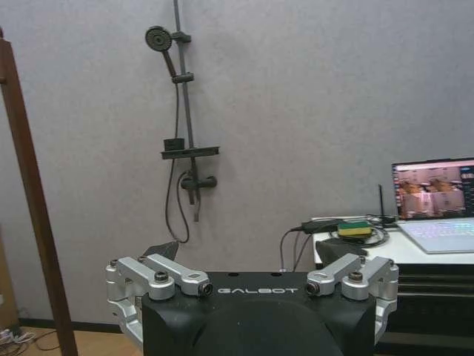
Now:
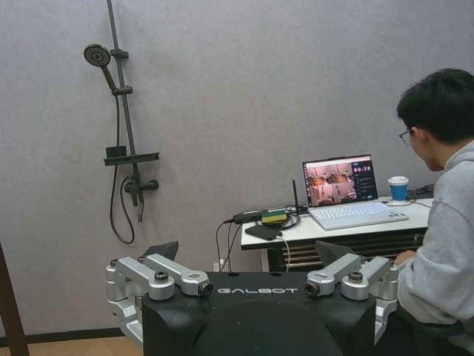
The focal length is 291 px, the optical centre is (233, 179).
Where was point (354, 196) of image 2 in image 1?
[462, 209]
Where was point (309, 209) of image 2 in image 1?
[398, 222]
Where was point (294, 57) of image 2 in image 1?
[386, 34]
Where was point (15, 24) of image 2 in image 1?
[81, 11]
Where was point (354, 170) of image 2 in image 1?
[462, 176]
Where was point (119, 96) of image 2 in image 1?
[179, 84]
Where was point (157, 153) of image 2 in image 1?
[217, 148]
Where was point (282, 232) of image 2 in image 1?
[367, 250]
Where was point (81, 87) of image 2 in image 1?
[141, 75]
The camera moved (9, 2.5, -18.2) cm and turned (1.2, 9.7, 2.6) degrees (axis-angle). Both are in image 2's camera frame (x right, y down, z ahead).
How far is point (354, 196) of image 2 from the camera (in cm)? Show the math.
In image 1: (462, 209)
Lens distortion: small
Corrected for the turn = (462, 209) rotated by (-1.2, -9.7, -2.6) degrees = (392, 203)
Disparity in x = 392 - 354 = 38 px
Pixels from centre = 392 - 233 = 159 px
Depth = (focal length * move right - pixels from centre * move ahead) / disparity = (291 * 9 - 159 * (-18.2)) / 38 = (2619 - (-2893.8)) / 38 = 5512.8 / 38 = 145.1 cm
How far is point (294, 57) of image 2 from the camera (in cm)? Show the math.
In image 1: (386, 34)
Lens distortion: small
Corrected for the turn = (386, 34) rotated by (-1.2, -9.7, -2.6) degrees = (321, 46)
Disparity in x = 321 - 294 = 27 px
Pixels from centre = 321 - 233 = 88 px
Depth = (focal length * move right - pixels from centre * move ahead) / disparity = (291 * 9 - 88 * (-18.2)) / 27 = (2619 - (-1601.6)) / 27 = 4220.6 / 27 = 156.3 cm
